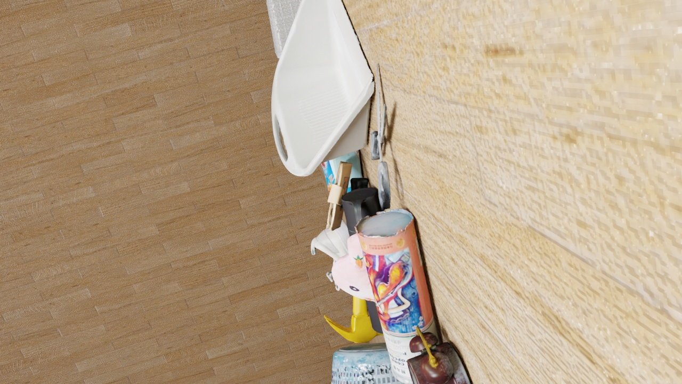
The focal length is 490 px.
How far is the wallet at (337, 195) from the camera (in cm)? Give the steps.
Edges: (343, 161), (331, 230)
Actual size across the view ≈ 11.7 cm
Size in pixels = sqrt((343 - 331)^2 + (230 - 161)^2) = 70 px
Depth = focal length * actual size / size in pixels = 490 * 11.7 / 70 = 81.9 cm
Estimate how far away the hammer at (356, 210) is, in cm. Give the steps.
Edges: (353, 178), (355, 342)
Actual size across the view ≈ 29.4 cm
Size in pixels = sqrt((355 - 353)^2 + (342 - 178)^2) = 164 px
Depth = focal length * actual size / size in pixels = 490 * 29.4 / 164 = 87.8 cm
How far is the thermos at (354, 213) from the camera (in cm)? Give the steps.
Edges: (358, 188), (382, 333)
Actual size across the view ≈ 24.0 cm
Size in pixels = sqrt((382 - 358)^2 + (333 - 188)^2) = 147 px
Depth = focal length * actual size / size in pixels = 490 * 24.0 / 147 = 80.0 cm
